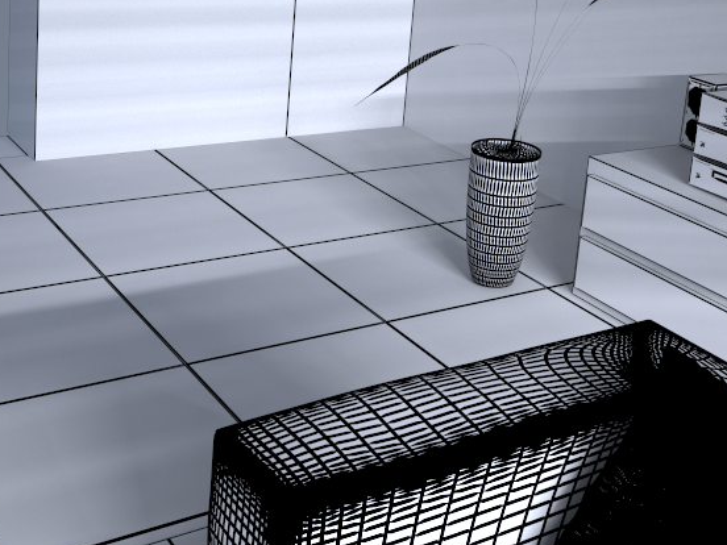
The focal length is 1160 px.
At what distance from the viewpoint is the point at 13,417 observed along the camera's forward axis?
2796mm

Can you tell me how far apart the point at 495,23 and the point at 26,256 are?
2.07 meters

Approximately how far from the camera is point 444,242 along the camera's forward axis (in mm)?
3989

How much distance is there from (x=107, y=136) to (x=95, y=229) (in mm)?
820

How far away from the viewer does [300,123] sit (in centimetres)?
503

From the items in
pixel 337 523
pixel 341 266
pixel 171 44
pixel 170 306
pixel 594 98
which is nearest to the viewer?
pixel 337 523

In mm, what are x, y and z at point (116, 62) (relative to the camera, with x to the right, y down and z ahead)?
(-957, -807, 4493)

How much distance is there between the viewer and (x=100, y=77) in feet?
14.7

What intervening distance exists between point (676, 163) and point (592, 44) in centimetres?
87

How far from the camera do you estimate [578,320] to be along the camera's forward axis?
11.4ft

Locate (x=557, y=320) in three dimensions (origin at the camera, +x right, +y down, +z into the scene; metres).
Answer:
(0.57, 0.14, 3.47)

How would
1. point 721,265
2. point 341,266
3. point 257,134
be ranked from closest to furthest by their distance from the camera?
point 721,265
point 341,266
point 257,134

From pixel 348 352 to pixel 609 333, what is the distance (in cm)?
120

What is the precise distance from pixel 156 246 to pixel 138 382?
34.7 inches

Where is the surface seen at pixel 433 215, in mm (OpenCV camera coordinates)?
(254, -205, 4237)

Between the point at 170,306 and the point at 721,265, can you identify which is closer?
the point at 721,265

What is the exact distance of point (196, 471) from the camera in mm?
2641

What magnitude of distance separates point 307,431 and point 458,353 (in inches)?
60.8

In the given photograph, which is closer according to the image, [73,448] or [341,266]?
[73,448]

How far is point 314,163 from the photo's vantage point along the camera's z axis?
4.70 m

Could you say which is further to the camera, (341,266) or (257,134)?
(257,134)

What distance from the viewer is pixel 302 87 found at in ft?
16.3

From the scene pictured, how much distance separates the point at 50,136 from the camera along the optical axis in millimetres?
4473
